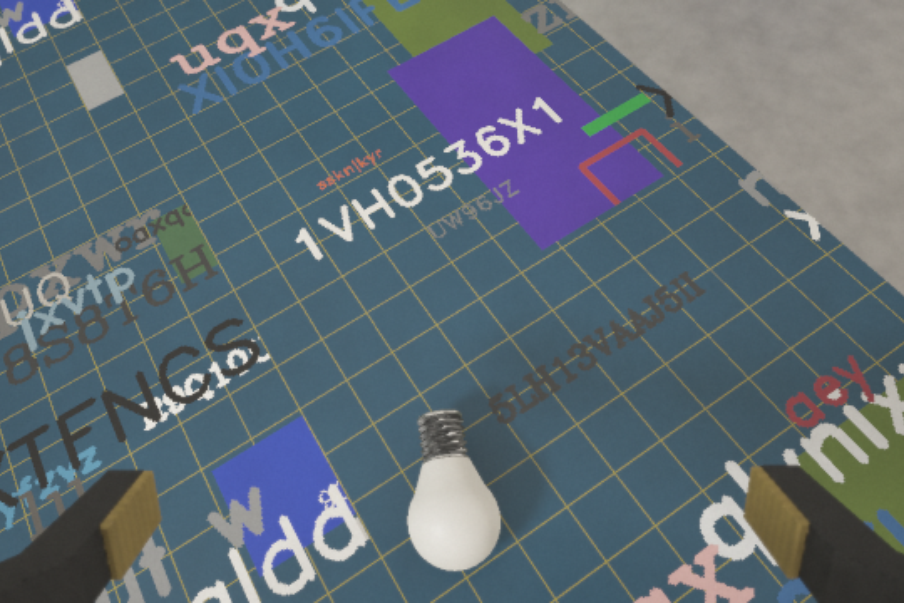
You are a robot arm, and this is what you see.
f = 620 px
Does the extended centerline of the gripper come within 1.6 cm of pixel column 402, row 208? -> no
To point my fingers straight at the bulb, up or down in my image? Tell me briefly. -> Down from the camera's view.
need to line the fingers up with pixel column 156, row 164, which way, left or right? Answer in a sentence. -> I'd say left.
